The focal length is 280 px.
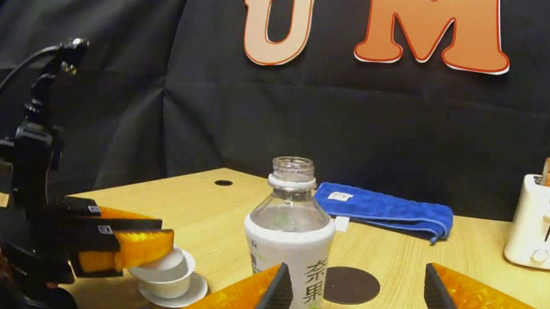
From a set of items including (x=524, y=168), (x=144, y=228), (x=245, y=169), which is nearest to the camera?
(x=144, y=228)

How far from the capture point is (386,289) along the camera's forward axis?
0.958 feet

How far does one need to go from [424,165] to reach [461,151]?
89 millimetres

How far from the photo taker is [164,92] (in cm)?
102.3

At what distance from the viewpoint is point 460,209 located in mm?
478

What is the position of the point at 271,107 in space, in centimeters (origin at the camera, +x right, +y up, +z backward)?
(-1.4, 14.0, -71.9)

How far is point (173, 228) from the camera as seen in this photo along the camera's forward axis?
469 millimetres

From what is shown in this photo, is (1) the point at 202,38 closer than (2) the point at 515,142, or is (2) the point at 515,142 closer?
(2) the point at 515,142

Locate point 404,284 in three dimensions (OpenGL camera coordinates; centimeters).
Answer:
(15.9, -20.4, -29.5)

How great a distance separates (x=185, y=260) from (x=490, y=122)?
0.570 meters

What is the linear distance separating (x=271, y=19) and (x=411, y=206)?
2.160ft

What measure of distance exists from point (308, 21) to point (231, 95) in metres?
0.336

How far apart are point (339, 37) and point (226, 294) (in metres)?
0.613

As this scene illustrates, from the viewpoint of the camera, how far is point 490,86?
0.382 meters

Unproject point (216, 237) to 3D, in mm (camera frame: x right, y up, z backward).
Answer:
(-109, -158, -444)

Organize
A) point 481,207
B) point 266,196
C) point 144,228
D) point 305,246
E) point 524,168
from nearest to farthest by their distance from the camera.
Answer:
point 305,246
point 144,228
point 524,168
point 481,207
point 266,196

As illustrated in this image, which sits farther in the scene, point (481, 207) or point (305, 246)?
point (481, 207)

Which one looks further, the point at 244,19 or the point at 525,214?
the point at 244,19

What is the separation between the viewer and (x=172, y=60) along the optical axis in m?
0.966

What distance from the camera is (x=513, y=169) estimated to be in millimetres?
383

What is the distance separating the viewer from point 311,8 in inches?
23.48

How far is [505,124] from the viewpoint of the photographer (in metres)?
0.377

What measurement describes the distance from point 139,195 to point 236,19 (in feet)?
2.077
